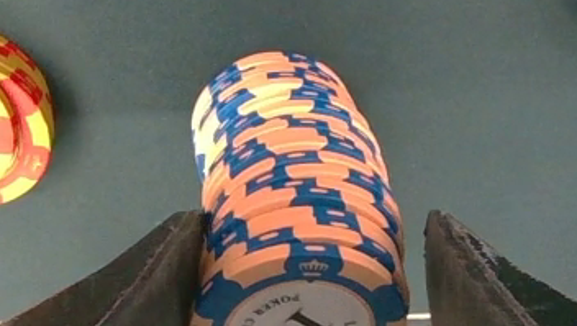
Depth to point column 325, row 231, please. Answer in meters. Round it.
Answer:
Roughly 0.12 m.
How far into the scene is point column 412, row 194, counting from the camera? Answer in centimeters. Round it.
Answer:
20 cm.
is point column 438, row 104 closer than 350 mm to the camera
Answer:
yes
